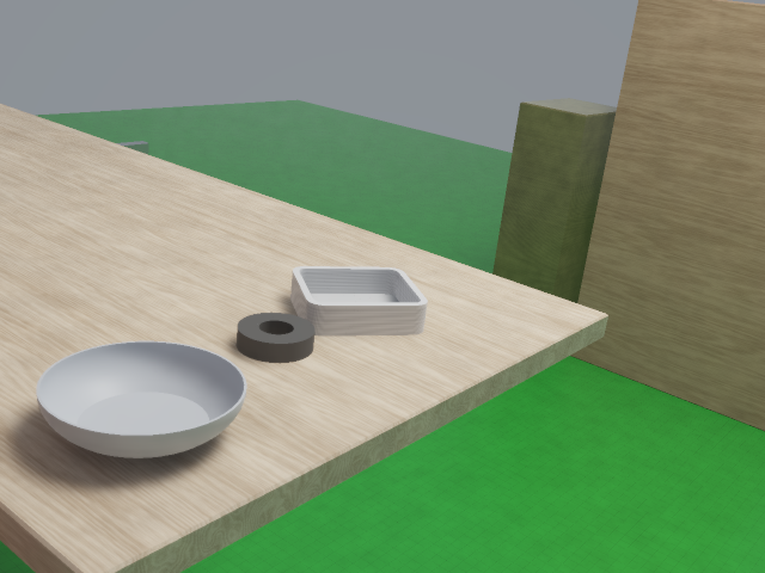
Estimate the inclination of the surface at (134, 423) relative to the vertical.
About 90°
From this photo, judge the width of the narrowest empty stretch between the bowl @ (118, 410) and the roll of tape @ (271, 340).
About 75 millimetres
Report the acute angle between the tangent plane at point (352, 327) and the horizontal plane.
About 90°
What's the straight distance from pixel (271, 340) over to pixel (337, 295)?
About 177 millimetres
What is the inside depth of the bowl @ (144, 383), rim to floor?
About 32 millimetres
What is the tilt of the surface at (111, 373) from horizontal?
About 47°
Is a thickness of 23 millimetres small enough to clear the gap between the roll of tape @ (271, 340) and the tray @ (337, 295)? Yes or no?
No
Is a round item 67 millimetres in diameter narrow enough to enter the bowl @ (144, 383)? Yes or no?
Yes
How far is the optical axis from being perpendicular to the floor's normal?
About 20°
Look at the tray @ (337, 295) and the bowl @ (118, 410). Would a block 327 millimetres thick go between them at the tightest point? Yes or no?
No
